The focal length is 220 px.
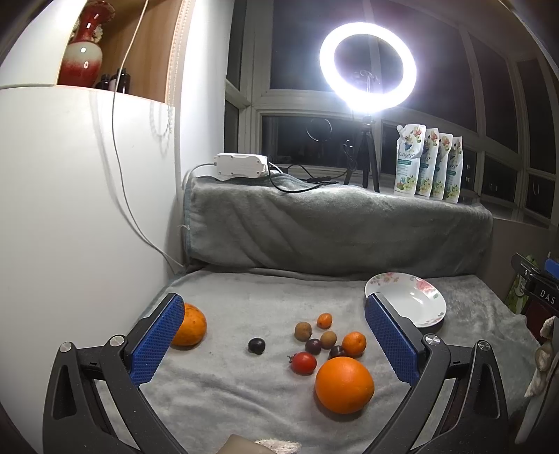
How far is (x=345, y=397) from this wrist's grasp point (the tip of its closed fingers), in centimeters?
15.8

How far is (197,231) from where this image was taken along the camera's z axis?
1.449 feet

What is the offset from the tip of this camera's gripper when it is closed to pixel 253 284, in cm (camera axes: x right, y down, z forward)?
(-4.7, 7.6, 31.0)

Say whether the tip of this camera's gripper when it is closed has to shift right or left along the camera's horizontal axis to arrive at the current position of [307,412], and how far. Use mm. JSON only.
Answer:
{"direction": "right", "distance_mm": 37}

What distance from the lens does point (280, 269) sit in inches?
19.13

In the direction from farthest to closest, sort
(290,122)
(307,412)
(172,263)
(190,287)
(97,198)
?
(290,122) > (172,263) > (190,287) > (97,198) > (307,412)

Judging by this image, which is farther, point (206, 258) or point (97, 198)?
point (206, 258)

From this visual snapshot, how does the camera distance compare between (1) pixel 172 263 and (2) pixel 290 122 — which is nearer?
(1) pixel 172 263

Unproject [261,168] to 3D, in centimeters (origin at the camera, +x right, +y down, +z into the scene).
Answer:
(-3.0, -13.5, 43.9)

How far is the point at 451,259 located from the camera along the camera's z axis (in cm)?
42.3

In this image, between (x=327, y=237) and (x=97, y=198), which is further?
(x=327, y=237)

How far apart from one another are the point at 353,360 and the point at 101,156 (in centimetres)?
42.8

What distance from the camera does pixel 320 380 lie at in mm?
195

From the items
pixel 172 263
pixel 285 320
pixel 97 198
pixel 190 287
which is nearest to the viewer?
pixel 97 198

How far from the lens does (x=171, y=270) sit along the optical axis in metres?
0.448

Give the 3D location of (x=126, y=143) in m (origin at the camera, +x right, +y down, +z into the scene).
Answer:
(-0.246, -0.146, 0.269)

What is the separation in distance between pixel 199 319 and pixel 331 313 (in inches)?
8.97

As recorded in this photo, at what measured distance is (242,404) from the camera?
192 mm

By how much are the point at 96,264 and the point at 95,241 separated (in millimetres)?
34

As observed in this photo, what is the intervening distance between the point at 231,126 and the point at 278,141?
0.295 metres

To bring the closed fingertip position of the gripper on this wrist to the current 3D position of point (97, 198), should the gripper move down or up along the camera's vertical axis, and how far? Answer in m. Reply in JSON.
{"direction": "up", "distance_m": 0.083}

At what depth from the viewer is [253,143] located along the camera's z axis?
1100 mm

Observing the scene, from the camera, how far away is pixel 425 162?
531 millimetres

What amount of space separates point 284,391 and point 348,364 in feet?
0.291

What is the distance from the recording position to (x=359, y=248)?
1.410 ft

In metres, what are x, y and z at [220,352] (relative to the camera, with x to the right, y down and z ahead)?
(-0.081, 0.176, 0.271)

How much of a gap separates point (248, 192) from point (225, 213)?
0.230ft
